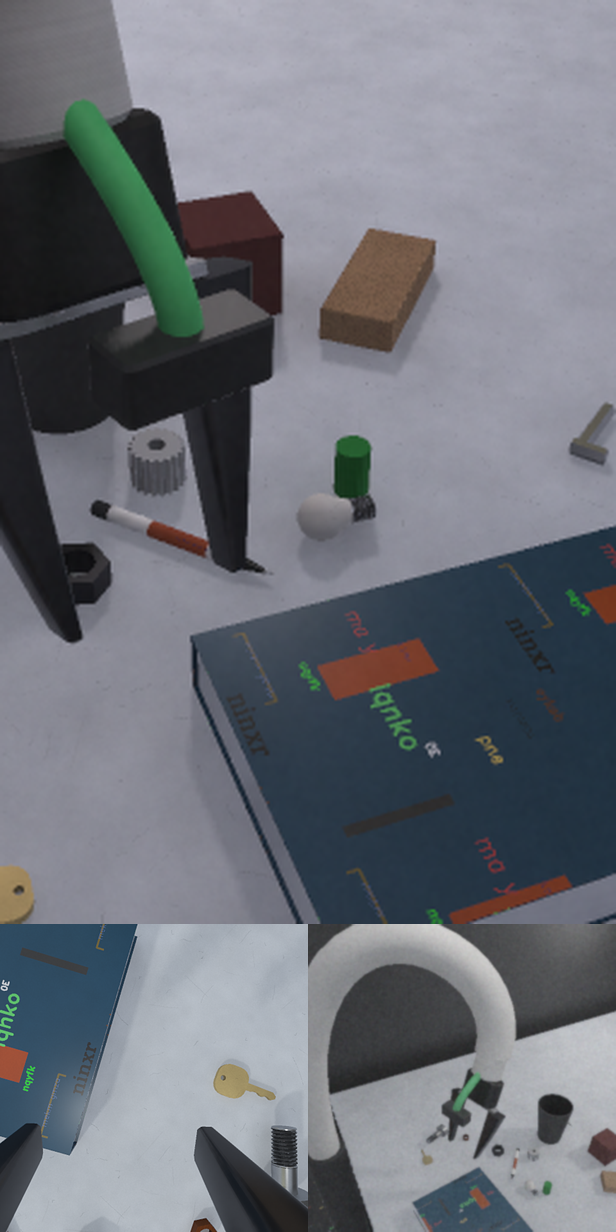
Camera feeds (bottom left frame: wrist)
**Question:** What side-to-side motion aligns the claw with the bolt near [287, 1162]?
(A) right by 0.112m (B) left by 0.112m
**Answer:** A

**Question:** In the wrist-mounted camera's picture, how far above or below the tool's aim does the bolt near [287, 1162] appear?
(A) up by 0.050m (B) down by 0.050m
**Answer:** B

**Question:** If I'm looking through this camera, how far away is the key near [236, 1083]?
(A) 0.397m (B) 0.186m (C) 0.087m (D) 0.041m
**Answer:** B

